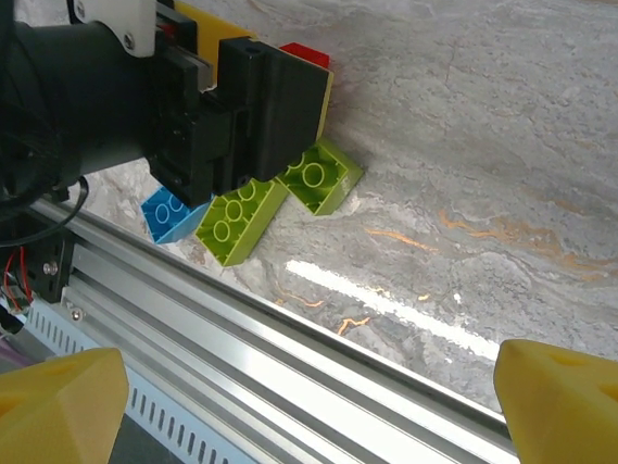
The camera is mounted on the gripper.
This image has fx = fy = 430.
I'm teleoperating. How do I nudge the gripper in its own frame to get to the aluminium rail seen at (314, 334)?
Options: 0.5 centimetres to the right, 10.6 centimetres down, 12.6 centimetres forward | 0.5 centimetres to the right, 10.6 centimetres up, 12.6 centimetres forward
0.5 centimetres to the right, 10.6 centimetres down, 12.6 centimetres forward
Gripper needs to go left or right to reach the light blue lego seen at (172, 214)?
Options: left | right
left
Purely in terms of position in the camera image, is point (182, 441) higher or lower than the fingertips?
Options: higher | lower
lower
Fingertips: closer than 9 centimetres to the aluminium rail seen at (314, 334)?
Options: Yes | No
No
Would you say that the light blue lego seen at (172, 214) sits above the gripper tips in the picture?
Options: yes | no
yes
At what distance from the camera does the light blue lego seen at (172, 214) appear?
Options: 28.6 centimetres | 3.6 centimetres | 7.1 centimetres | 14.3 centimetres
28.6 centimetres
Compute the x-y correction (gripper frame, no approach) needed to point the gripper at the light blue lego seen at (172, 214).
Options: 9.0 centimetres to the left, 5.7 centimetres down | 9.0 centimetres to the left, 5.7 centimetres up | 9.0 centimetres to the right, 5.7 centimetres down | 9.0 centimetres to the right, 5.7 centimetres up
9.0 centimetres to the left, 5.7 centimetres down
